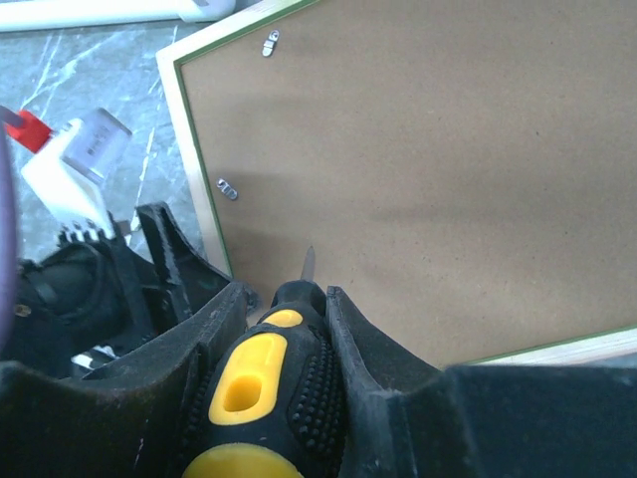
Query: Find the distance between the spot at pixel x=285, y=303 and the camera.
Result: 12.8 centimetres
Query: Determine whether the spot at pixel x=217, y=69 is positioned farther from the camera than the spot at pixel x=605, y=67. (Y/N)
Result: Y
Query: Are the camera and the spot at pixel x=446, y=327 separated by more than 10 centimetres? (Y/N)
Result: Y
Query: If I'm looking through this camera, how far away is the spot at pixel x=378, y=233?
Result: 33.2 centimetres
